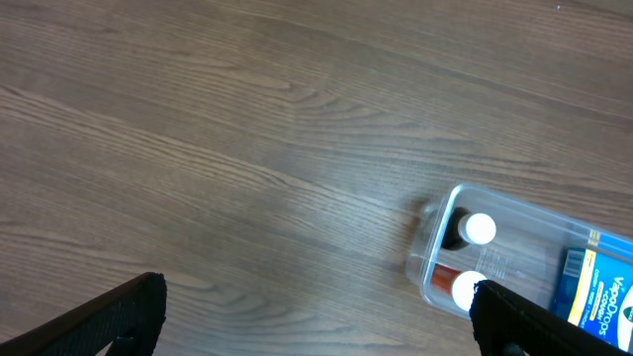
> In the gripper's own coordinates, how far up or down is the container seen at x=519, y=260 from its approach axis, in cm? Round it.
down 21
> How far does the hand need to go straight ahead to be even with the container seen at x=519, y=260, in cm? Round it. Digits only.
26
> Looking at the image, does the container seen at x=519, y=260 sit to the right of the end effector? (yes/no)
yes
